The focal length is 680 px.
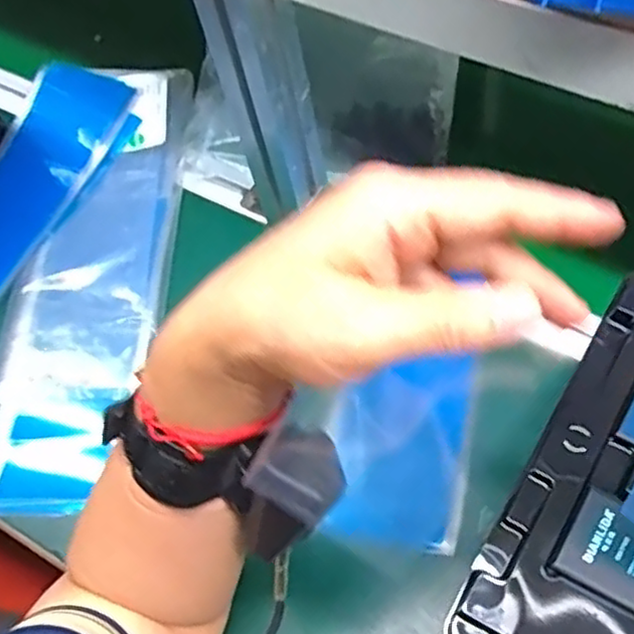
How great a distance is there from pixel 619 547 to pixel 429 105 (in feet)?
1.359

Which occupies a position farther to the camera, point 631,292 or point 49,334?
point 49,334

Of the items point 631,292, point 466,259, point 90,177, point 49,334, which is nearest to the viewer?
point 466,259

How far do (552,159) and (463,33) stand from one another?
0.504 metres

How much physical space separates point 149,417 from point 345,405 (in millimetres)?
170

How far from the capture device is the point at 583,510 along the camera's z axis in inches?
11.54

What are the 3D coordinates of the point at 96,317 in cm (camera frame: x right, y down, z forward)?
(-16.7, 0.4, 54.4)

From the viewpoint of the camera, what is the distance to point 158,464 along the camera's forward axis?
281mm

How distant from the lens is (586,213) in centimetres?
22.6

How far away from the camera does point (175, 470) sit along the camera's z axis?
28.1cm

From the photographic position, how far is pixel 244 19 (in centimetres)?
41.9

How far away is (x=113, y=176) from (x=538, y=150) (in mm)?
501

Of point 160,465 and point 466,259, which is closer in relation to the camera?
point 466,259

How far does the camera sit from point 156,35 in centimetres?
103.0

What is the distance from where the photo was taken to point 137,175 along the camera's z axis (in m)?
0.604

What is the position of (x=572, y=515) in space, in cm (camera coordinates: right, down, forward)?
(11.6, 9.0, 29.2)

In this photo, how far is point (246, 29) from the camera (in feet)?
1.392

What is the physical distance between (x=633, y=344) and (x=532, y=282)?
11.7cm

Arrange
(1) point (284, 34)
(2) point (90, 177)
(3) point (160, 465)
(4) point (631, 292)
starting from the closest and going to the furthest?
(3) point (160, 465) < (4) point (631, 292) < (1) point (284, 34) < (2) point (90, 177)

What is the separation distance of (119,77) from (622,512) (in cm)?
55.3

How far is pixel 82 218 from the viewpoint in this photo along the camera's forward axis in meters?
0.589

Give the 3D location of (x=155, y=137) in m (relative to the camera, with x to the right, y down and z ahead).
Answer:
(-0.135, -0.149, 0.623)

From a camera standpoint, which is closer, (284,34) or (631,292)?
(631,292)
